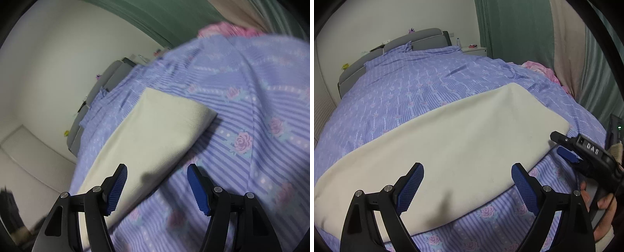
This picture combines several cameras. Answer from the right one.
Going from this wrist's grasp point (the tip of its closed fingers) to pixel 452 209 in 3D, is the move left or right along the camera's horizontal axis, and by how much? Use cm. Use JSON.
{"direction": "left", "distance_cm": 2.3}

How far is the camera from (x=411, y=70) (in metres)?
0.710

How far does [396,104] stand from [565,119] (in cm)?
58.6

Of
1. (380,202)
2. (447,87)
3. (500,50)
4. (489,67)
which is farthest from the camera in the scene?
(500,50)

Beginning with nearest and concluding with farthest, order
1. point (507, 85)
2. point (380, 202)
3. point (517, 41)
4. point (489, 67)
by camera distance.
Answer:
point (380, 202)
point (507, 85)
point (489, 67)
point (517, 41)

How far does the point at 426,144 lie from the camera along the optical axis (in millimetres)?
247

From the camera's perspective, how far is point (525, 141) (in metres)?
0.221

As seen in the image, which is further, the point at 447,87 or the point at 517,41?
the point at 517,41

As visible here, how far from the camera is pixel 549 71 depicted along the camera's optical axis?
0.807 meters

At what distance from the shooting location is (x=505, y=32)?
41.80 inches

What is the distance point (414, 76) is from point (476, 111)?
1.528ft

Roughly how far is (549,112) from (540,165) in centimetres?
14.8

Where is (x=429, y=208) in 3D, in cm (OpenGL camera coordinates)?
(-6.2, -12.4, -15.6)

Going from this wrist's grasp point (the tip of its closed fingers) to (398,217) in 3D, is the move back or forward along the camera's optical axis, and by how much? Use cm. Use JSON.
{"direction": "back", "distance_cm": 8.5}

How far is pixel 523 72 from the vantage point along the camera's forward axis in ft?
1.448

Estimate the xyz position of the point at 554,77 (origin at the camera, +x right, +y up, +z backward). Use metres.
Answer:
(0.821, 0.515, -0.821)

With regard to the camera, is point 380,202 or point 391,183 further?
point 391,183

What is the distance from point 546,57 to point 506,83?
969 mm

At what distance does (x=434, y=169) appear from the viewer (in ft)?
0.681

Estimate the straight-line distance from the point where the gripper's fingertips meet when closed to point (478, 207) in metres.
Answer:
0.086

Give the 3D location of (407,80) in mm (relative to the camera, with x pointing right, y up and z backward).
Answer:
(-312, 269, -528)

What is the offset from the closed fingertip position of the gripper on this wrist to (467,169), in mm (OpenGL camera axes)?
(0, -31, -68)

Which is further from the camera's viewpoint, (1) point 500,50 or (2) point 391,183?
(1) point 500,50

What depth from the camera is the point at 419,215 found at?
14.7cm

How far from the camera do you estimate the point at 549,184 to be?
0.167 meters

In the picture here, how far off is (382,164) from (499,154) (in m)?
0.250

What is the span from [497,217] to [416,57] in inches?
55.47
